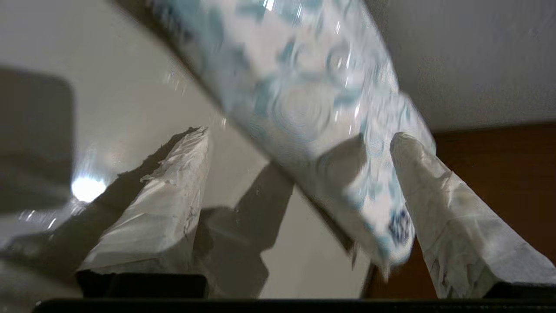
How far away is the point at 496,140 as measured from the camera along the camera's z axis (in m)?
0.233

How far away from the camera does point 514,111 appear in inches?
8.65
